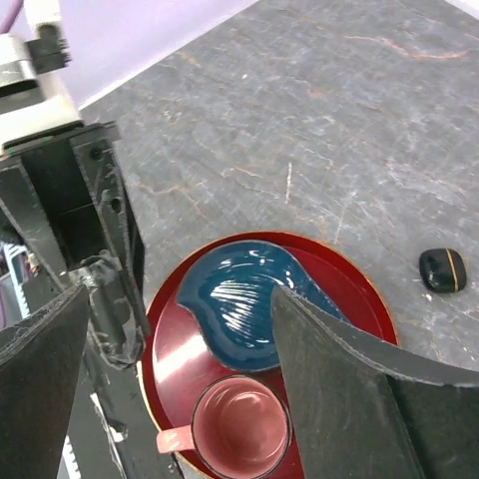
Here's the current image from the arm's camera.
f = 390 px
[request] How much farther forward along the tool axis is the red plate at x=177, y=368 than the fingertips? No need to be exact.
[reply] 11 cm
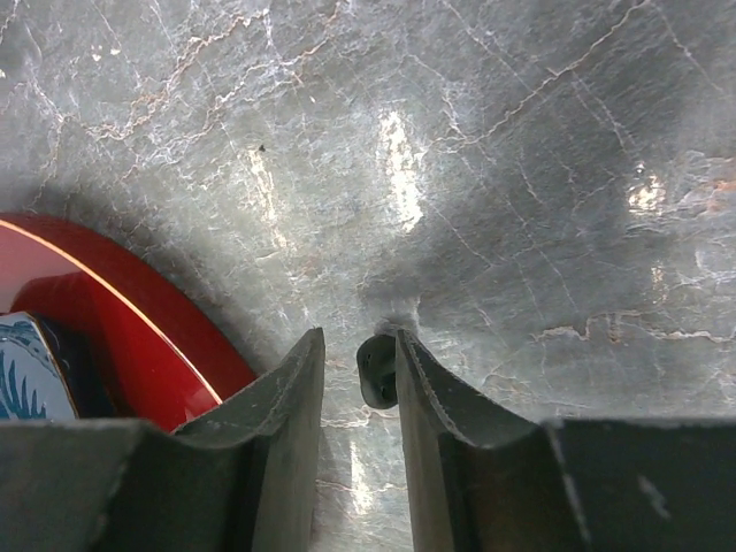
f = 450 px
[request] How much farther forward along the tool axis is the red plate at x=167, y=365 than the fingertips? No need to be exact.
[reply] 3 cm
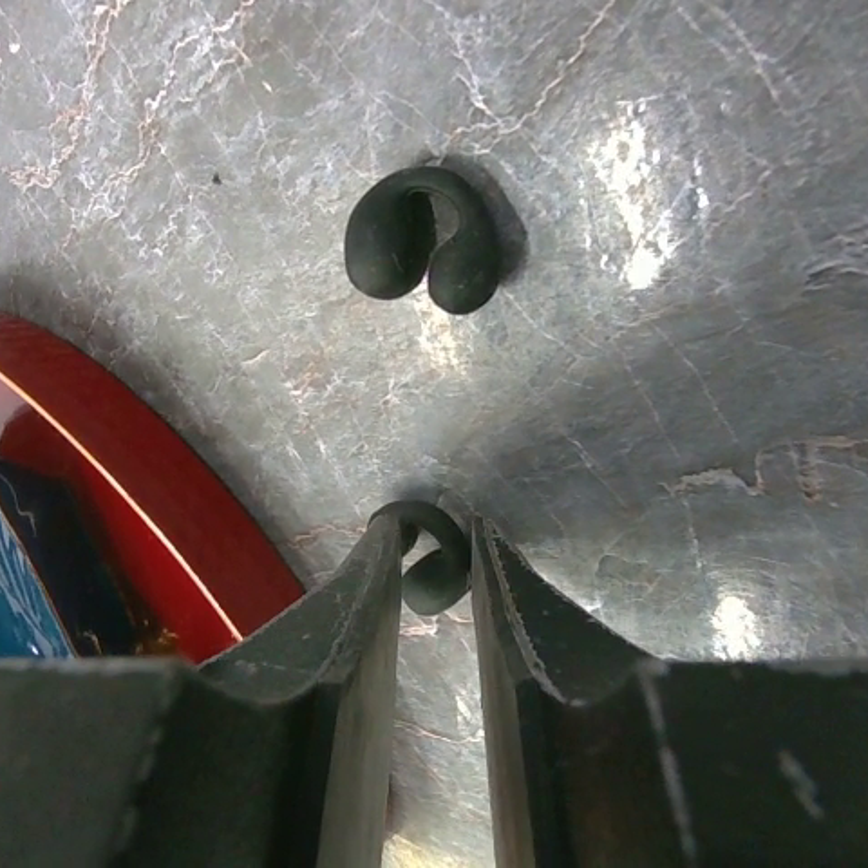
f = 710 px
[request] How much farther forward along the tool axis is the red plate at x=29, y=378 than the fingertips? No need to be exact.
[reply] 6 cm
